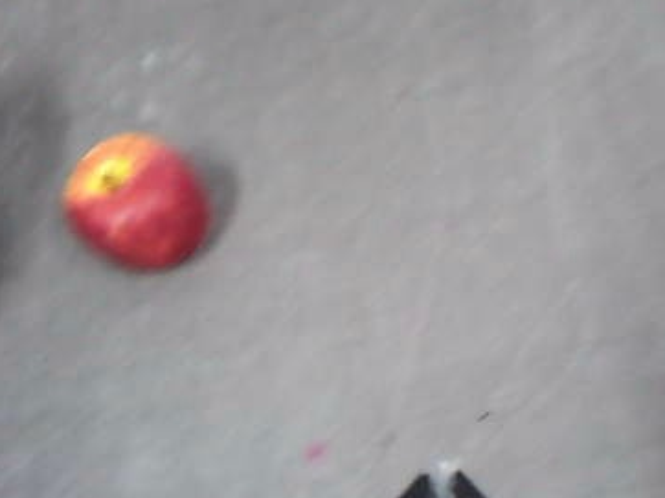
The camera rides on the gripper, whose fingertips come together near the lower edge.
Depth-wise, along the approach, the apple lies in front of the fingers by thirty-two centimetres.
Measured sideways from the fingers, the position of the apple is sixteen centimetres to the left.
